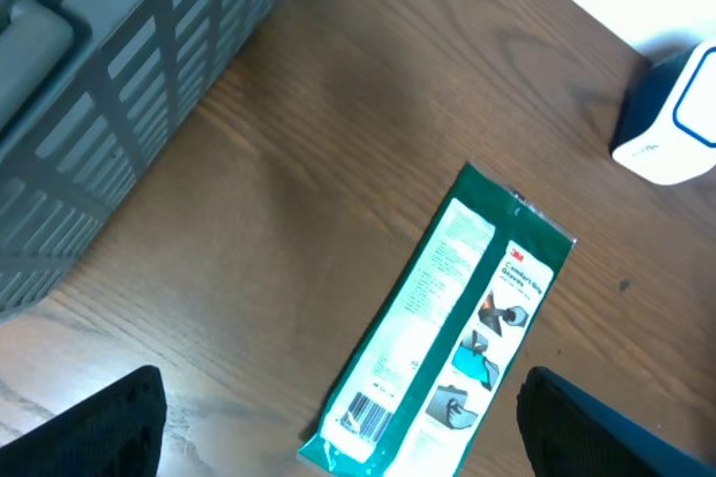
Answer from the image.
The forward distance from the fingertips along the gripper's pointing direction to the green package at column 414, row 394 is 20.5 cm.
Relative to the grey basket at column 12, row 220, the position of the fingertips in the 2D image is lower.
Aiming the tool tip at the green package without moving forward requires 6.0 cm right and 21.4 cm down.
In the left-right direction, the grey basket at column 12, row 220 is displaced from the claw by 11.5 cm left.
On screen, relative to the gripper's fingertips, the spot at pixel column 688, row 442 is lower.
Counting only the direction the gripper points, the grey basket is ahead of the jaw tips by 6.8 cm.
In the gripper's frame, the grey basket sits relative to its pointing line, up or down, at 1.0 cm up.
